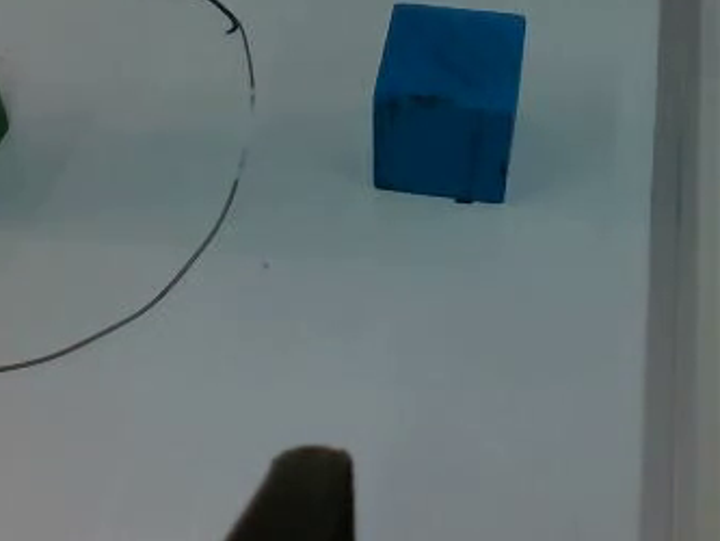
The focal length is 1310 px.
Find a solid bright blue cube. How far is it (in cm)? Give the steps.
Location: (446, 91)
Edges: (435, 195), (455, 10)
Size in pixels = sqrt((455 - 435)^2 + (195 - 10)^2) = 186 px
True size: about 6.8 cm
Distance = focal length * true size / size in pixels = 1310 * 6.8 / 186 = 47.9 cm
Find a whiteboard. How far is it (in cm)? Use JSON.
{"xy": [24, 516], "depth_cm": 40.9}
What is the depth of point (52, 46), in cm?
54.7
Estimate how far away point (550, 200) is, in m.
0.490
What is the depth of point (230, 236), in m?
0.480
